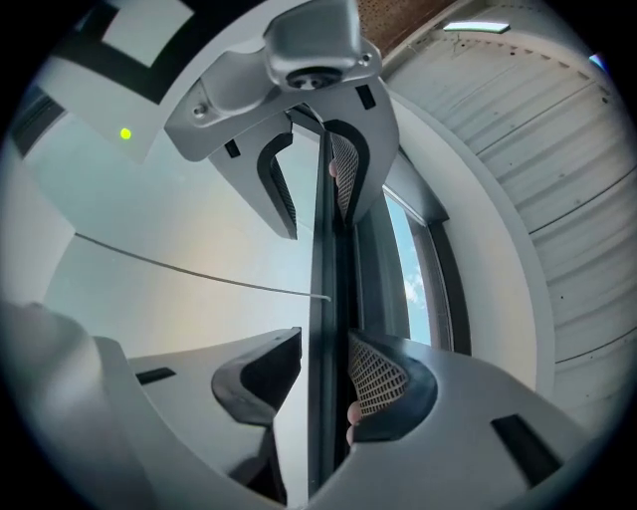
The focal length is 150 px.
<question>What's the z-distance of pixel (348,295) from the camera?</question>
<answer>114 millimetres</answer>
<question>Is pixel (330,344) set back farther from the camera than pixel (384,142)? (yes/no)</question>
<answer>yes</answer>
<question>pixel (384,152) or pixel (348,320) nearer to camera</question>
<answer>pixel (384,152)</answer>
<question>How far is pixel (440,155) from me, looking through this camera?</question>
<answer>718 millimetres</answer>
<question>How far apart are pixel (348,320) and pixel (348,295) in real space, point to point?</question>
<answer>19 millimetres</answer>
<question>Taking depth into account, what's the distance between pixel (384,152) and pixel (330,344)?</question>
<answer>133 millimetres</answer>
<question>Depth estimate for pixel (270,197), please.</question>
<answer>88 millimetres</answer>
